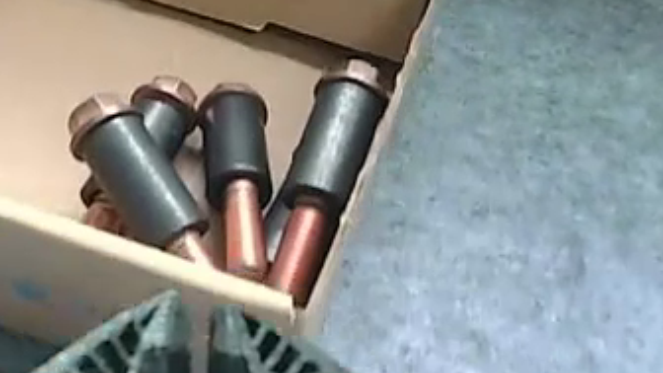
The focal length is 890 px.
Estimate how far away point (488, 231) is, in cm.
25.2
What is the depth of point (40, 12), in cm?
29.9
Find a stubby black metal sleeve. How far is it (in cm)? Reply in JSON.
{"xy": [133, 170], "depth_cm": 21.3}
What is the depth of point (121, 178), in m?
0.213
